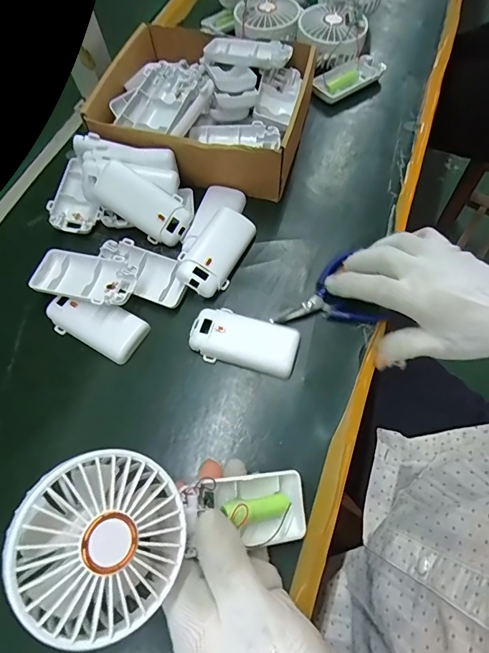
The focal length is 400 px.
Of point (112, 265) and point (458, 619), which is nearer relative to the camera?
point (458, 619)

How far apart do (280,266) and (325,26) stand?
33.7 centimetres

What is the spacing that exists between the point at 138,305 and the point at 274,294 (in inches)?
5.03

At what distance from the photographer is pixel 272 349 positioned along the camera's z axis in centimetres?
34.9

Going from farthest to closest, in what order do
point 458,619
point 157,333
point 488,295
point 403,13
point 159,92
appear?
point 403,13 > point 159,92 > point 157,333 > point 488,295 > point 458,619

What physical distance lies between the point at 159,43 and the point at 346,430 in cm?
48.4

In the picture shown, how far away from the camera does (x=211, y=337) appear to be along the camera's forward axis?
13.81 inches

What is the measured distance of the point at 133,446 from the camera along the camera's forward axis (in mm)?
328

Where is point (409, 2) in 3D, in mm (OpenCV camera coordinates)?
(242, -476, 590)

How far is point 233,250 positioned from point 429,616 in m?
0.320

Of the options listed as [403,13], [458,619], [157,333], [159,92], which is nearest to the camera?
[458,619]

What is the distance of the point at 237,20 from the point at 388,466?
565 mm

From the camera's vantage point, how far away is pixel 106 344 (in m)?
0.357

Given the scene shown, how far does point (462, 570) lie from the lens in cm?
25.8

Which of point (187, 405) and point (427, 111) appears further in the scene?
point (427, 111)

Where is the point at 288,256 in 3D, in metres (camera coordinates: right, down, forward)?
(0.044, -0.069, 0.397)

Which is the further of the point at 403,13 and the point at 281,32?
the point at 403,13

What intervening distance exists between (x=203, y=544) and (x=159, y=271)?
24.1 cm

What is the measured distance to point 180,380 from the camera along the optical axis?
0.347 metres

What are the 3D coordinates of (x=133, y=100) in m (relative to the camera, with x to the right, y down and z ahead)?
(-0.118, -0.240, 0.427)

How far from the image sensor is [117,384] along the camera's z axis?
34.9cm

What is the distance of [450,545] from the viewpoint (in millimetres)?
286

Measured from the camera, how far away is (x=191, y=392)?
0.342 metres
